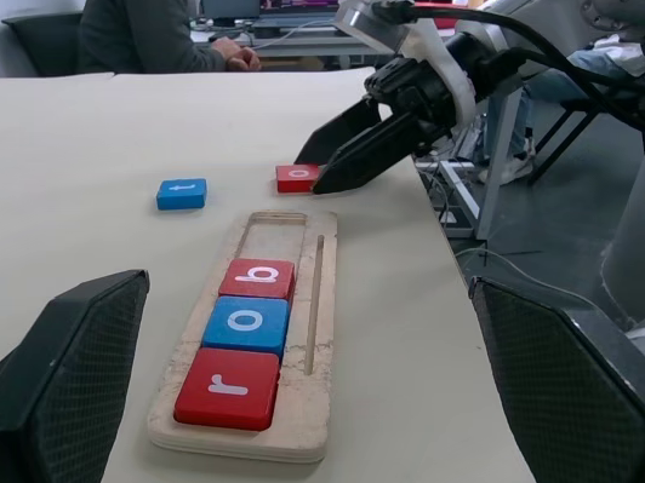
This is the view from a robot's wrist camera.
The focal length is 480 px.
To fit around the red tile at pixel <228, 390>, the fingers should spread 3 cm.
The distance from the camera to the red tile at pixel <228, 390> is 15 cm.
